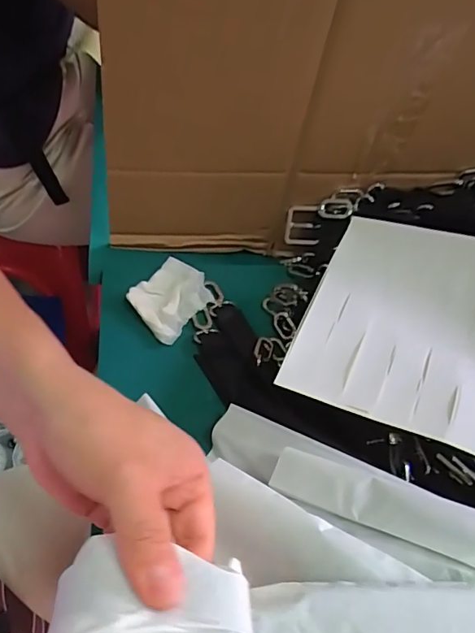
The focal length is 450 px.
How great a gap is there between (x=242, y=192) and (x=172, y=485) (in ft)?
1.141

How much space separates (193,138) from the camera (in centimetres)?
63.4

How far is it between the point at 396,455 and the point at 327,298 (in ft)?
0.431

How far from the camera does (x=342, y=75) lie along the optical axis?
48.0 centimetres

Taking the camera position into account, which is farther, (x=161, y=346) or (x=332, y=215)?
(x=332, y=215)

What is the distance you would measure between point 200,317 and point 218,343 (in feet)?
0.119

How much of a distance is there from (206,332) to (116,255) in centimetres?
13.7

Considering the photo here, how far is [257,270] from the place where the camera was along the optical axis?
496 mm

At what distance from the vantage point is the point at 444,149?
495mm

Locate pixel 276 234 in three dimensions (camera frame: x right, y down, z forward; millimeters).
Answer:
(29, -71, 524)

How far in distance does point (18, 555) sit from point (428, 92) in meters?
0.524

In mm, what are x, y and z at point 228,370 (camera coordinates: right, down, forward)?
(-11, 50, 394)

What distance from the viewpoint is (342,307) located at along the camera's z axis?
39.1cm

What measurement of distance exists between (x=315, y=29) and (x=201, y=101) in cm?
16.0

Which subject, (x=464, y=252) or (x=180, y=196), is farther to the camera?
(x=180, y=196)

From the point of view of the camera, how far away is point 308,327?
37.1cm

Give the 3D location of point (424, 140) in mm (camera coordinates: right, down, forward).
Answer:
(144, -131, 486)

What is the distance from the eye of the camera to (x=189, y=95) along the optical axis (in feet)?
1.877

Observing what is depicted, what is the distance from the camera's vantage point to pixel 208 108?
0.583 metres

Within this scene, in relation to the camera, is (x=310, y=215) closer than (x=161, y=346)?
No

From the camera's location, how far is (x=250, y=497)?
24.9cm
